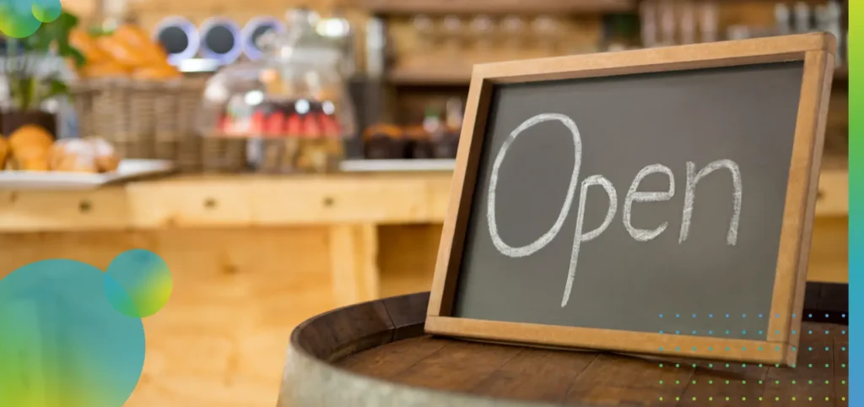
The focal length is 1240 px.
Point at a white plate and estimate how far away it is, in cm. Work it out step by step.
Position in the image: (397, 165)
Edges: (339, 165), (456, 164)
Size in the image = √((456 − 339)² + (165 − 164)²) = 117 px
True size ≈ 26.6 cm
Depth = focal length × true size ÷ size in the image = 1240 × 26.6 ÷ 117 = 281.9 cm
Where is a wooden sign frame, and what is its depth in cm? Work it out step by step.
Position in the image: (643, 64)
Edges: (435, 268), (823, 140)
Size in the image = √((823 − 435)² + (268 − 140)²) = 409 px
True size ≈ 43.3 cm
Depth = focal length × true size ÷ size in the image = 1240 × 43.3 ÷ 409 = 131.3 cm
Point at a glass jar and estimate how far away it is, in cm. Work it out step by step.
Position in the image: (285, 102)
Edges: (249, 149), (337, 41)
Size in the image = √((337 − 249)² + (149 − 41)²) = 139 px
True size ≈ 30.1 cm
Depth = focal length × true size ÷ size in the image = 1240 × 30.1 ÷ 139 = 268.5 cm
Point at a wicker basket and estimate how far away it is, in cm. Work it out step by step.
Position in the image: (155, 122)
Edges: (74, 89), (245, 159)
Size in the image = √((245 − 74)² + (159 − 89)²) = 185 px
True size ≈ 41.1 cm
Depth = focal length × true size ÷ size in the image = 1240 × 41.1 ÷ 185 = 275.5 cm
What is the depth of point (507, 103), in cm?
143.2
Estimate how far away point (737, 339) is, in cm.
126.8
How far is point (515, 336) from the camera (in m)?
1.35
